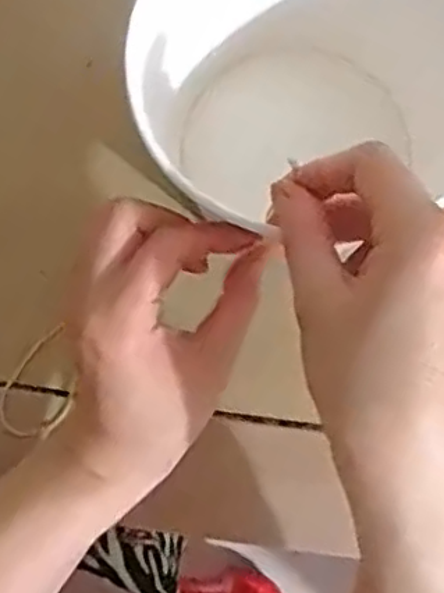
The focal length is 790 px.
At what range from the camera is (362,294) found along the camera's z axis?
9.62 inches

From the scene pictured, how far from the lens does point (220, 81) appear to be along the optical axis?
1.444ft

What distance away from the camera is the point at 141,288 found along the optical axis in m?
0.310

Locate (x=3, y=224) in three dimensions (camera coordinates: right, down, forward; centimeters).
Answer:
(-17.3, -5.8, 61.7)

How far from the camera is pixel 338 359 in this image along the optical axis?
24.7 centimetres

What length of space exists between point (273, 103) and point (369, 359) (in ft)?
0.787

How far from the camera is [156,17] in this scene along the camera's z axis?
13.55 inches

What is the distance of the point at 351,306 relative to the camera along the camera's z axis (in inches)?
9.66

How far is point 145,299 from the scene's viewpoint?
310 mm

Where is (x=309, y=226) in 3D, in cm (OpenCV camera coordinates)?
(3.1, -2.5, 27.4)

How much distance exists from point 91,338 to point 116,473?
0.066 m

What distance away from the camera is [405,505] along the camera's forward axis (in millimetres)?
242

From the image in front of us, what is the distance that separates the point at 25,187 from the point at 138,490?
0.338 meters

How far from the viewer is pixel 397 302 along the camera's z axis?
0.782ft

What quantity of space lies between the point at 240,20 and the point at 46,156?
258 mm

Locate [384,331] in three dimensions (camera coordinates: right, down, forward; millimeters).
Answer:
(49, 10, 239)
